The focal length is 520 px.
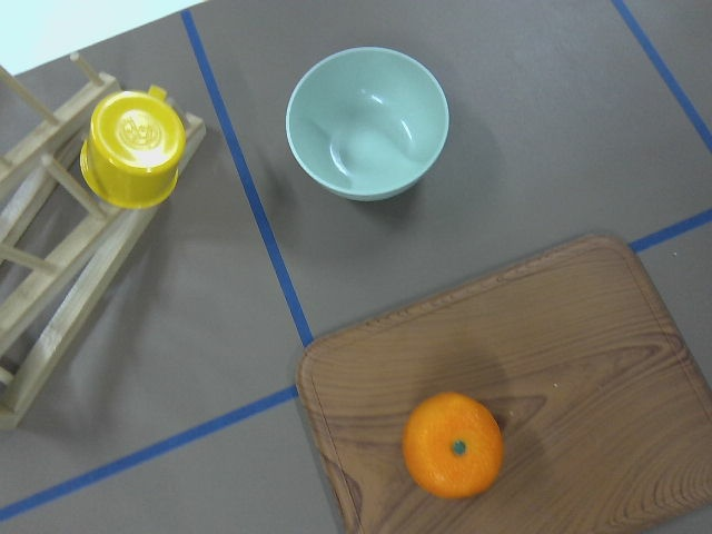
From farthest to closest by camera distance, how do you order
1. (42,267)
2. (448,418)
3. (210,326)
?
(210,326), (42,267), (448,418)

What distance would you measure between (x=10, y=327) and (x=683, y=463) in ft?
1.683

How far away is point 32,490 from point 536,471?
40.9cm

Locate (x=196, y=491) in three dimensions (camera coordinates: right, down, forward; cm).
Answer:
(-12.9, 17.8, 41.7)

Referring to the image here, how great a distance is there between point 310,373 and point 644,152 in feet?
1.157

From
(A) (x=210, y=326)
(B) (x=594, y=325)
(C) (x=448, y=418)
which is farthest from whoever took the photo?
(A) (x=210, y=326)

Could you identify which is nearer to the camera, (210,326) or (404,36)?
(210,326)

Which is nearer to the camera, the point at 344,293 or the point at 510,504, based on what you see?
the point at 510,504

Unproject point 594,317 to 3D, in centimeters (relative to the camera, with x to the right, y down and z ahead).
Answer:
(19.4, 3.9, 42.2)

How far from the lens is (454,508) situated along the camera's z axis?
1.288 ft

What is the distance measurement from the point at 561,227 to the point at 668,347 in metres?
0.128

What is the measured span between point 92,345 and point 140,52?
11.93 inches

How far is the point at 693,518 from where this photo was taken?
0.385 meters

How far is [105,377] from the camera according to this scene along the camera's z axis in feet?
1.468

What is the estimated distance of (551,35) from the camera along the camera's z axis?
502 mm

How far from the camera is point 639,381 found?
40.7cm

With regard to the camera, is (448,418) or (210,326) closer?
(448,418)

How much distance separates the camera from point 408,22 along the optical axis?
0.520 m

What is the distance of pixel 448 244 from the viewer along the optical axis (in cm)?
45.7

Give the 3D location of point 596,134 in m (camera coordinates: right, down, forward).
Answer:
(0.219, -0.124, 0.471)

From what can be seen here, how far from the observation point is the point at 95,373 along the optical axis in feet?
1.474

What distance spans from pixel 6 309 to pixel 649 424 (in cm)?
49.6

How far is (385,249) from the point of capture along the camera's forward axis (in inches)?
18.11
